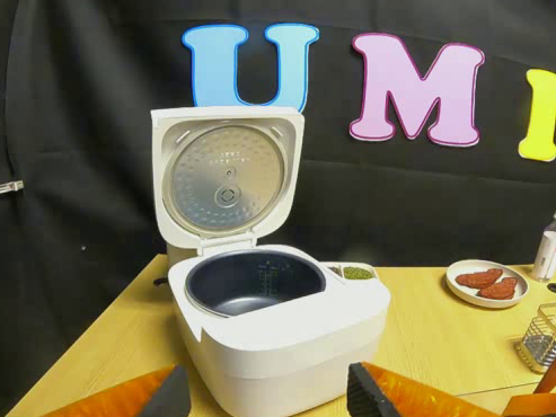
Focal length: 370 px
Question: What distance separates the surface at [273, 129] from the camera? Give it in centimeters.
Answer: I'd estimate 53.5 centimeters.

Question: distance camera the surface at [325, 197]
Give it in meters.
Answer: I'd estimate 0.865 meters.

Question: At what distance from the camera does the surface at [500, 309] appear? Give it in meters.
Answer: The depth is 0.639 meters.

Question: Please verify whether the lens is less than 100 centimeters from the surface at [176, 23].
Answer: Yes

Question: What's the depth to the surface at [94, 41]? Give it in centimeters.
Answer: 71.9 centimeters or so.

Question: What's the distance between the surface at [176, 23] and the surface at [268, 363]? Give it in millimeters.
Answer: Around 814 millimeters, point to point.

